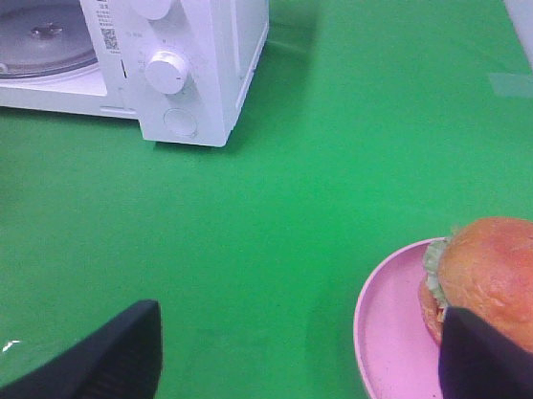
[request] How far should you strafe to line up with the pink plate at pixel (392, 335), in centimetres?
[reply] 7.3 centimetres to the right
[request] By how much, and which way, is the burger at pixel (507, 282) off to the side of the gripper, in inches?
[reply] 5.1 inches to the right
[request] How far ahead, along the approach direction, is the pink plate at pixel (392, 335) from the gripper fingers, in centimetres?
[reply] about 21.7 centimetres
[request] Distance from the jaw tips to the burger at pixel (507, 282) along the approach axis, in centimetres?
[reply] about 16.4 centimetres
